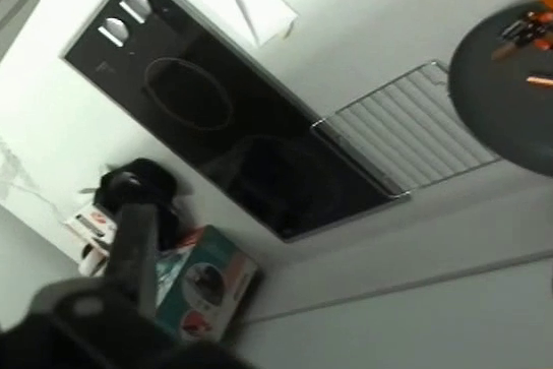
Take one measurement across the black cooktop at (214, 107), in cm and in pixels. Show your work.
Real span ≈ 48.8 cm
Edge pixels: (101, 9), (343, 220)
Span in the image = √((343 − 101)² + (220 − 9)²) = 321 px
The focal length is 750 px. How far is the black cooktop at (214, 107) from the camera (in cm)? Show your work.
Depth = focal length × real span / span in the image = 750 × 48.8 / 321 = 114.0 cm
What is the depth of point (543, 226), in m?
0.880
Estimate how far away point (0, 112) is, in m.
1.440
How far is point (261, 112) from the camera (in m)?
1.055
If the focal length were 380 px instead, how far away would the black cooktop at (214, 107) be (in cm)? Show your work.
Depth = focal length × real span / span in the image = 380 × 48.8 / 321 = 57.8 cm
